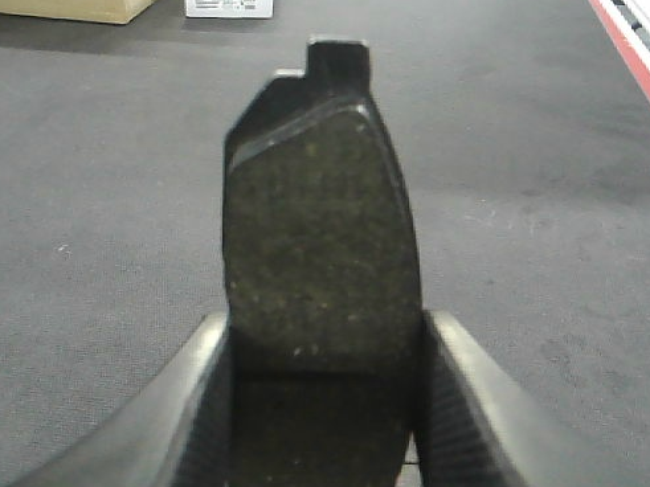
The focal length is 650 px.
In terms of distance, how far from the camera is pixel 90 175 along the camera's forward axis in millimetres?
681

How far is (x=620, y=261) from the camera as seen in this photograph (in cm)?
58.4

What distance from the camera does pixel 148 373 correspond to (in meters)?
0.48

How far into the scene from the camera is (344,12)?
3.550ft

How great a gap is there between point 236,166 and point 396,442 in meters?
0.07

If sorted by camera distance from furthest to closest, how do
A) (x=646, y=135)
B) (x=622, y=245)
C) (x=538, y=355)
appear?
(x=646, y=135) > (x=622, y=245) > (x=538, y=355)

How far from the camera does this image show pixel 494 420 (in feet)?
0.28

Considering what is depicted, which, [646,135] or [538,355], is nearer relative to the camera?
[538,355]

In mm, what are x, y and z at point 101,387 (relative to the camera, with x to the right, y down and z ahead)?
(-156, 100, 471)

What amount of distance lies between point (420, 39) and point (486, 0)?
8.94 inches

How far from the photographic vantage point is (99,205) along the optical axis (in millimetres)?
638

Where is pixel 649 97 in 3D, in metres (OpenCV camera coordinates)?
(0.418, -0.189, 0.840)

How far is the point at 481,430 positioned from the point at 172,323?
1.497ft

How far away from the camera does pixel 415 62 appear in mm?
920

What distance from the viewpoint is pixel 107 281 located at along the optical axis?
0.56 metres

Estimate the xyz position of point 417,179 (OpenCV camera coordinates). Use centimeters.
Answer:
(9.7, -6.7, 68.4)

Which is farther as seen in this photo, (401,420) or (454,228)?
(454,228)

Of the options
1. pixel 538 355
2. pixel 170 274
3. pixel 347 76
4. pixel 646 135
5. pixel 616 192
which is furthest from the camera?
pixel 646 135

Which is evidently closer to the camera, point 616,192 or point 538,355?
point 538,355

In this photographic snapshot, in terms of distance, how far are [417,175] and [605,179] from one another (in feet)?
0.65

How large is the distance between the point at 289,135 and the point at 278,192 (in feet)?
0.03

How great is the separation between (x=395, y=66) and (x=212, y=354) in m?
0.86

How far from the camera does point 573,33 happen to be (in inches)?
39.85
